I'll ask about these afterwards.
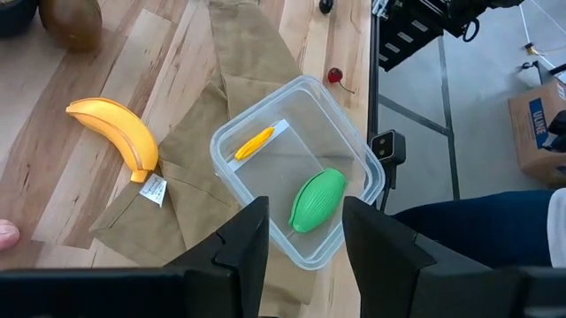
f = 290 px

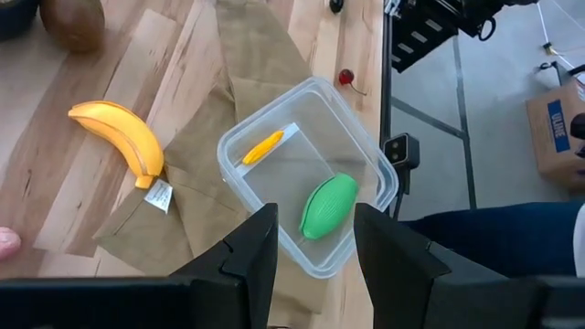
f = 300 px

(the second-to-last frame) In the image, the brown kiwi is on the left.
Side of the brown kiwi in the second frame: left.
